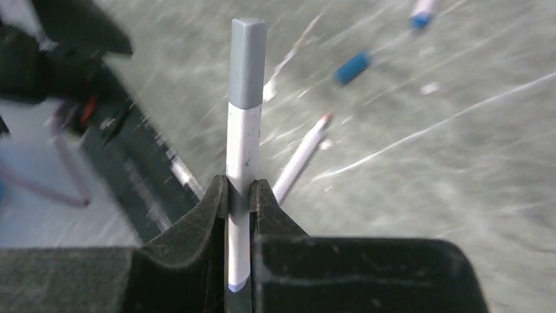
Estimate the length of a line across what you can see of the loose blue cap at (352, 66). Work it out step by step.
Real size ≈ 3.4 cm
Endpoints: (335, 81), (368, 55)
Apparent size = √((368 − 335)² + (81 − 55)²) = 42 px
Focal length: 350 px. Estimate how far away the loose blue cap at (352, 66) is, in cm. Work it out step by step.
Depth = focal length × real size / apparent size = 350 × 3.4 / 42 = 28.3 cm
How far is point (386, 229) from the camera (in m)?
0.282
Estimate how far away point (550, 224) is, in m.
0.227
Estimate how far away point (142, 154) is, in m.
0.440
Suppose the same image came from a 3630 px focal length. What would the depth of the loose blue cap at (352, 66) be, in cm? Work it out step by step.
Depth = focal length × real size / apparent size = 3630 × 3.4 / 42 = 293.9 cm
